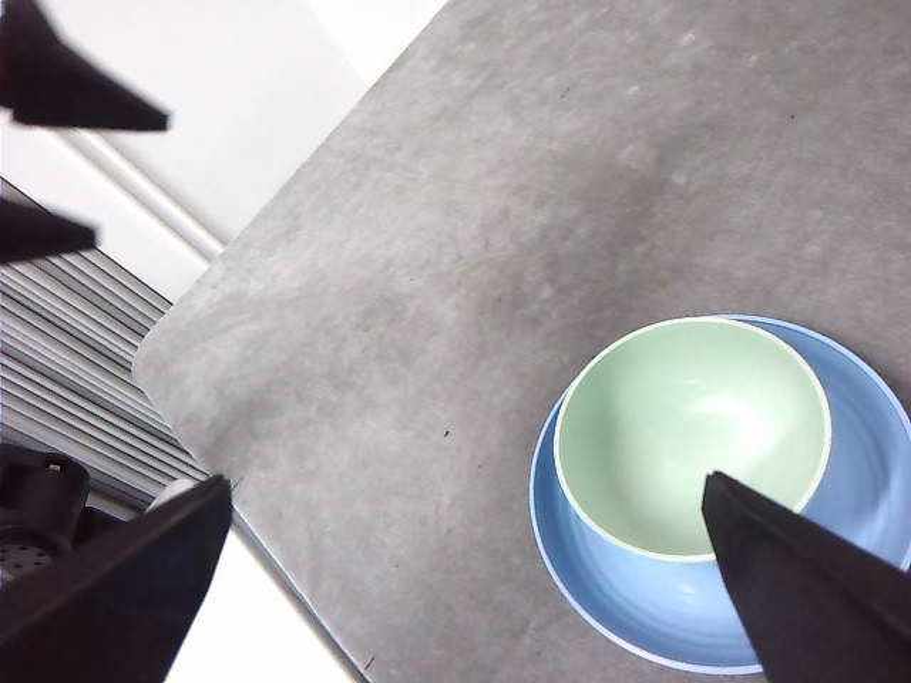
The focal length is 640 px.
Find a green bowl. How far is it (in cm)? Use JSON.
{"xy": [693, 397], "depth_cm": 37.1}
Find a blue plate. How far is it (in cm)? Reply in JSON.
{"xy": [662, 611], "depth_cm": 33.2}
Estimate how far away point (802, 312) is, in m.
0.386
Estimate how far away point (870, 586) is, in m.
0.080
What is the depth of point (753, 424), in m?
0.354
